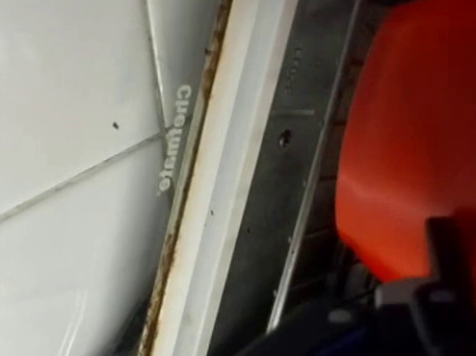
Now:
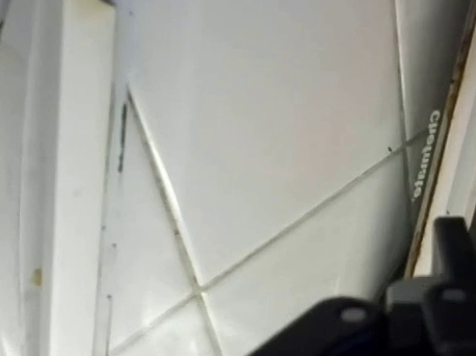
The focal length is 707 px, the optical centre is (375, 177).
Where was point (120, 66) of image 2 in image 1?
out of view
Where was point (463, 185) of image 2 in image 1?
[229, 181]
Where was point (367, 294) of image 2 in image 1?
[119, 311]
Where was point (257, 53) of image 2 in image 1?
out of view
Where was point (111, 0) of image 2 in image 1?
out of view
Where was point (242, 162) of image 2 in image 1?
out of view
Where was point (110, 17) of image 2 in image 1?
out of view
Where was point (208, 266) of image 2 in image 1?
out of view
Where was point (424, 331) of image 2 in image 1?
on the gripper
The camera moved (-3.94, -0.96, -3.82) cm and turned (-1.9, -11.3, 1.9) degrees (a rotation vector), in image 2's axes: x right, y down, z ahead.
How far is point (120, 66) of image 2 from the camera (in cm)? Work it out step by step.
In image 1: out of view, so can't triangulate
Depth by eye ≈ 15.5 cm
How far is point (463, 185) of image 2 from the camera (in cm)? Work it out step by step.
In image 1: (229, 181)
Lens distortion: small
With the camera's turn undone = (229, 181) rotated by (1.9, 11.3, -1.9) degrees = (370, 160)
Disparity in x = 370 - 463 = -93 px
Pixels from centre = 370 - 375 = -5 px
Depth = (focal length · move right - pixels from centre · move ahead) / disparity = (707 · (-3.94) - (-5) · (-3.82)) / (-93) = (-2785.58 - 19.1) / (-93) = -2804.68 / (-93) = 30.2 cm
